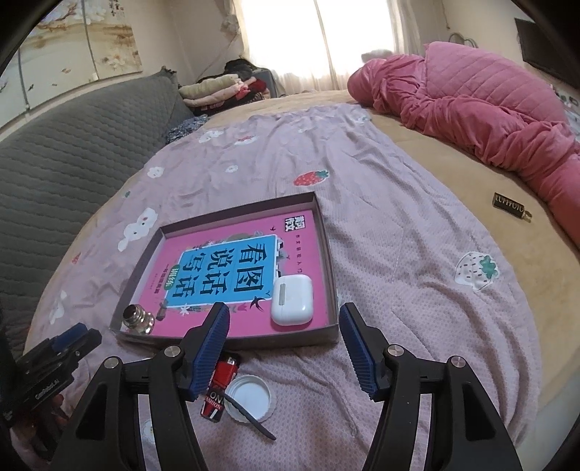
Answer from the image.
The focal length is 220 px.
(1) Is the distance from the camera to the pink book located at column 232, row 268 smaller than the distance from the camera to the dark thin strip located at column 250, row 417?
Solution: No.
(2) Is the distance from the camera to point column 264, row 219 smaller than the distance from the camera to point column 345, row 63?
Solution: Yes.
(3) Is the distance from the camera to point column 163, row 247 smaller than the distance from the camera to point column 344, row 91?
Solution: Yes.
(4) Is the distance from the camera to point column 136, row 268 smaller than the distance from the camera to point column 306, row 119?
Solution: Yes.
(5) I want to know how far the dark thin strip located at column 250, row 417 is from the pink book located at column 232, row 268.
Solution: 19.5 cm.
